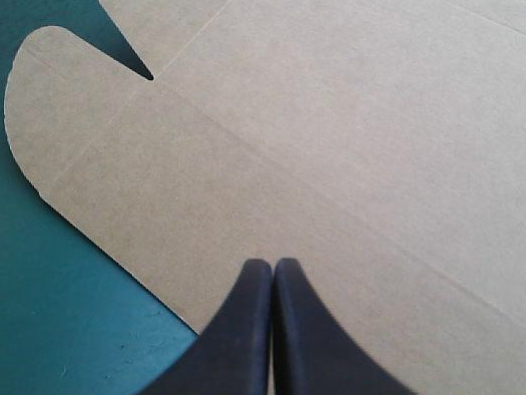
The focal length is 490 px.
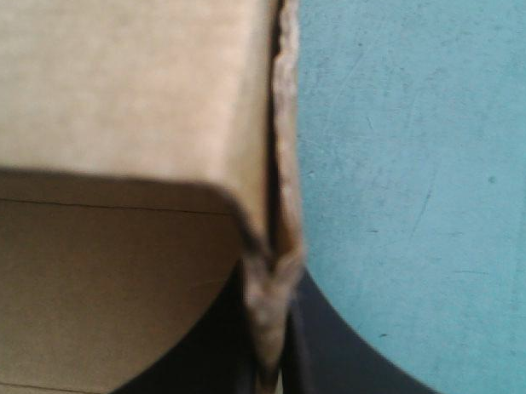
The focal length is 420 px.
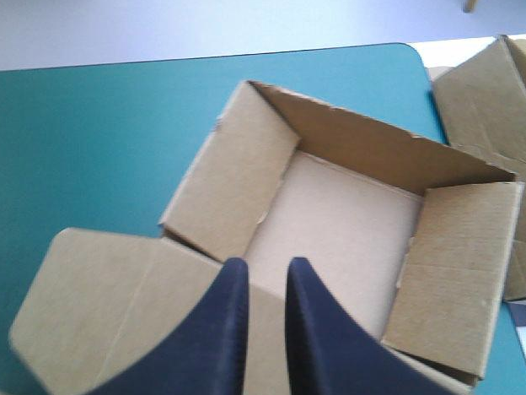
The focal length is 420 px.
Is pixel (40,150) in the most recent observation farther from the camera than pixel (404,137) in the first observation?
Yes
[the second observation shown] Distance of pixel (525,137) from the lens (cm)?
24.9 cm
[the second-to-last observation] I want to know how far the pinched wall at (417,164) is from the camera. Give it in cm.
25.0 cm
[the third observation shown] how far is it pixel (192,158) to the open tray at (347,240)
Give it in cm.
20.7 cm
